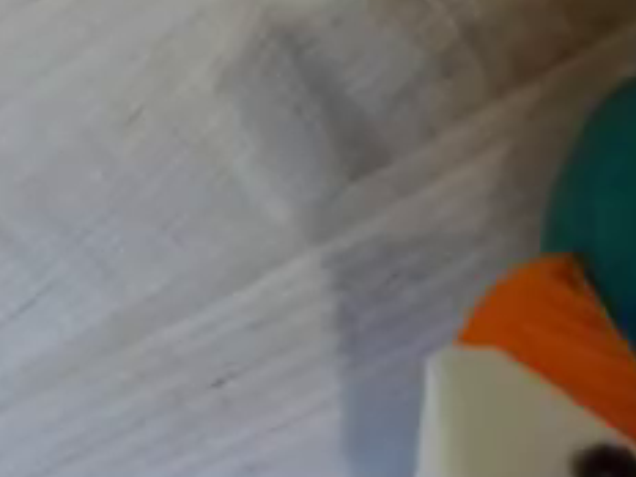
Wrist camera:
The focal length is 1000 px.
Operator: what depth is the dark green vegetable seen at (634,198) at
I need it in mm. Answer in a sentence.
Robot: The camera is separated from the dark green vegetable seen at (634,198) by 187 mm.
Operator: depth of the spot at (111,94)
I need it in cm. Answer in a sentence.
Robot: The spot at (111,94) appears at a camera distance of 21.1 cm.
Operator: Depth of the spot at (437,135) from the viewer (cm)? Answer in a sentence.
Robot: The range from the camera to the spot at (437,135) is 21.1 cm.
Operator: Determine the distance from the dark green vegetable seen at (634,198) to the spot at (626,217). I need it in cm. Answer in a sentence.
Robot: The direct distance between the dark green vegetable seen at (634,198) and the spot at (626,217) works out to 0.4 cm.
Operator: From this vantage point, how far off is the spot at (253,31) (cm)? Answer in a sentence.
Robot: The spot at (253,31) appears at a camera distance of 20.5 cm.
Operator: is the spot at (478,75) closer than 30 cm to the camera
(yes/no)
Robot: Yes
